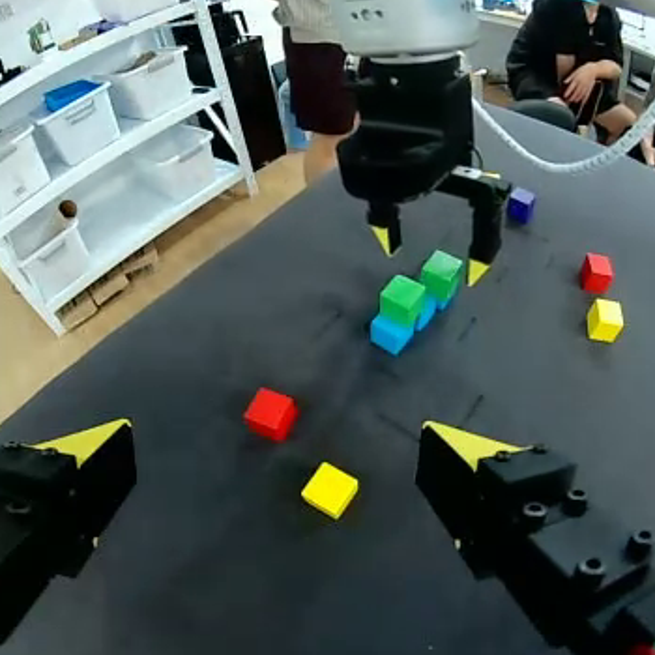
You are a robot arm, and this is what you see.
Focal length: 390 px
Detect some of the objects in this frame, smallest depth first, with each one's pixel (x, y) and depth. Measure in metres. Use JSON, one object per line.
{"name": "yellow cube", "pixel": [330, 489], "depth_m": 0.252}
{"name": "yellow cube", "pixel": [605, 317], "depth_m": 0.280}
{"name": "red cube", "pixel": [270, 414], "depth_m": 0.303}
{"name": "red cube", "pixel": [596, 274], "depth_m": 0.317}
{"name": "green cube", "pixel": [403, 300], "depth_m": 0.318}
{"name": "green cube", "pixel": [442, 276], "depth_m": 0.336}
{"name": "blue cube", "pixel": [386, 334], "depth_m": 0.341}
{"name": "blue cube", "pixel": [521, 203], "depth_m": 0.415}
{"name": "white storage bin", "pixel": [79, 130], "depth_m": 1.214}
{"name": "white storage bin", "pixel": [161, 85], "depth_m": 1.361}
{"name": "white storage bin", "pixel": [58, 262], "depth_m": 1.403}
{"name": "white storage bin", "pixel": [178, 161], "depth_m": 1.580}
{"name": "white metal shelf", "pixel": [113, 229], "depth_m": 1.652}

